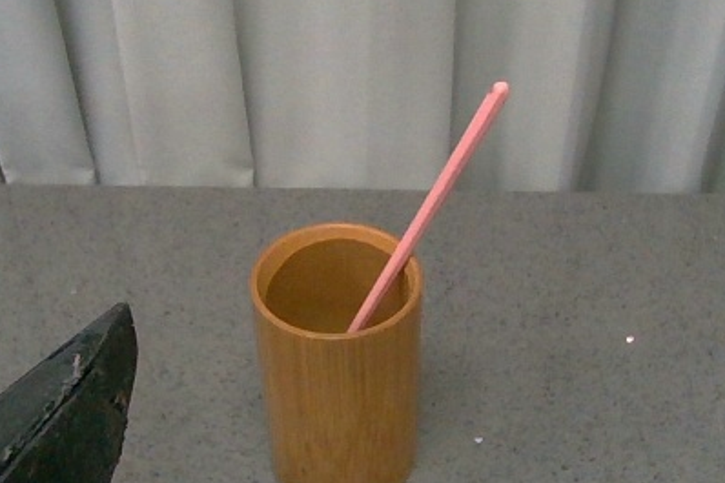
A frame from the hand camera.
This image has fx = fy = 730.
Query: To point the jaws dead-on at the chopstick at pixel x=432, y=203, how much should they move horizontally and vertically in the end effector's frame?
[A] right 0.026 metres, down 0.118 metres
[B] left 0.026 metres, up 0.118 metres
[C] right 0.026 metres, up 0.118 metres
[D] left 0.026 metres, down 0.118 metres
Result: A
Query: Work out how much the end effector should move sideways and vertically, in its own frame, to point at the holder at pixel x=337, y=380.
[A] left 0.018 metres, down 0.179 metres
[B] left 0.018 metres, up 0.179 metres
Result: A
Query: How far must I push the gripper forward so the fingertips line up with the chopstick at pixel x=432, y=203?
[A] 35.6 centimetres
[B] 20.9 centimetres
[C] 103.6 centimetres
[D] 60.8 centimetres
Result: B
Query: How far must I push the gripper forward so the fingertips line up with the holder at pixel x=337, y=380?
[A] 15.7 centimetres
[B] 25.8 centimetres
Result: A
